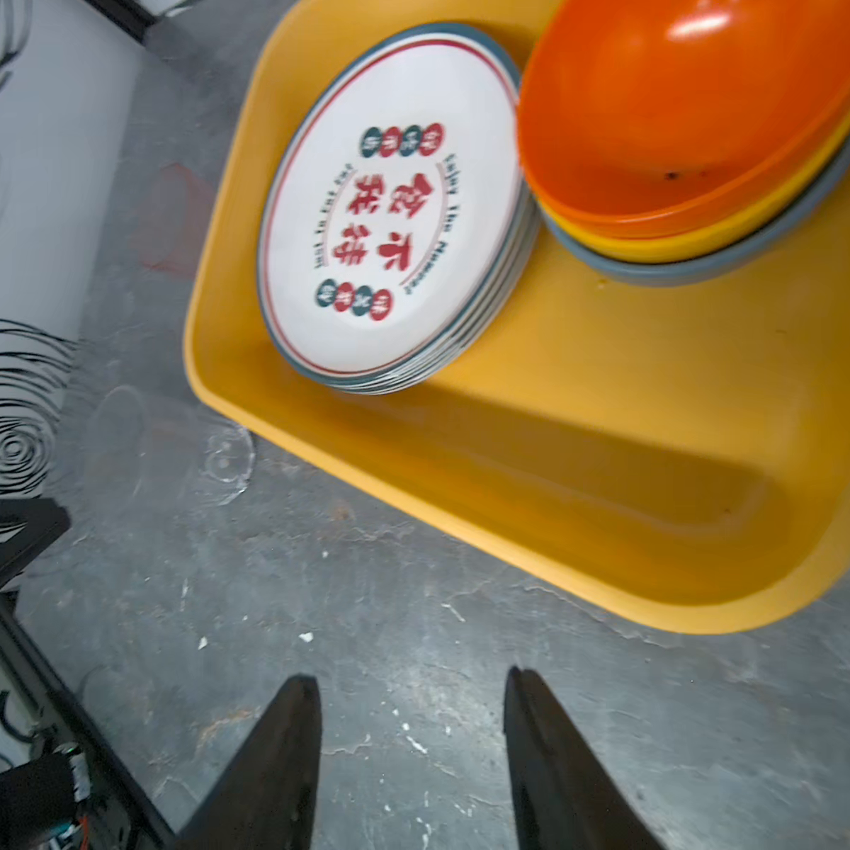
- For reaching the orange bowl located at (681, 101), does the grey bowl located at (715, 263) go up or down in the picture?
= up
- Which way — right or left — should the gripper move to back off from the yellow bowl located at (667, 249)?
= left
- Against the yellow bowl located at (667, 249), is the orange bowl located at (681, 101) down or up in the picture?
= up
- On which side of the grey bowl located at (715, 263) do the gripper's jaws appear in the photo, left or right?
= left
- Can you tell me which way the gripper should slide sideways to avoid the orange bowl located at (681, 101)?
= left
